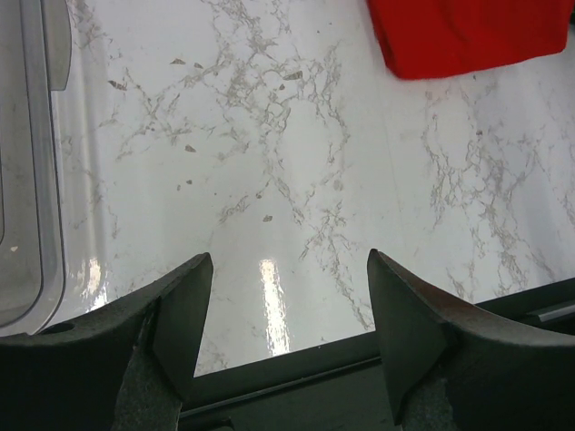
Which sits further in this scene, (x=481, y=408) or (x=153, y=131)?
(x=153, y=131)

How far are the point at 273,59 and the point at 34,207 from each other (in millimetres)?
278

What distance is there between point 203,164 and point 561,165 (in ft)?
1.810

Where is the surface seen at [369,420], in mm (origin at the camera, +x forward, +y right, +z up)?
(376, 88, -220)

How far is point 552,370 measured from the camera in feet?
0.149

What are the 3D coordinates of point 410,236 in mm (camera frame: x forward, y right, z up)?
(431, 149, -26)

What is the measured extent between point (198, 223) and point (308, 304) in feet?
0.463

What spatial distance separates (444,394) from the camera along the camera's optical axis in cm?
7.4

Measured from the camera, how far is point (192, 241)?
34.3 centimetres

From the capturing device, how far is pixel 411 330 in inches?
3.71

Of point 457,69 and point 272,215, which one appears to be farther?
point 457,69

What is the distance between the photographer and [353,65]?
1.430ft

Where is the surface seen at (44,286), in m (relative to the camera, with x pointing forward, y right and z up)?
(0.297, -0.203, -0.059)

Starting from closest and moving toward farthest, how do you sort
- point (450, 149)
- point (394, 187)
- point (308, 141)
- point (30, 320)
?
point (30, 320)
point (308, 141)
point (394, 187)
point (450, 149)

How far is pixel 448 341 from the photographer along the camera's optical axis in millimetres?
72

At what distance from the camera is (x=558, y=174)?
21.38 inches

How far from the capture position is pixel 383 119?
0.441 metres

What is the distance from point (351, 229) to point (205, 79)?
225 mm

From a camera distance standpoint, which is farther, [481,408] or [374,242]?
[374,242]

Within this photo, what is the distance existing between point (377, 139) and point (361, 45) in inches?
4.80

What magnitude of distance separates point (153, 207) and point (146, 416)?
0.274 meters

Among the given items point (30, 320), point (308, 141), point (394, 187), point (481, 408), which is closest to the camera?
point (481, 408)

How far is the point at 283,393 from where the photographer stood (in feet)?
1.155
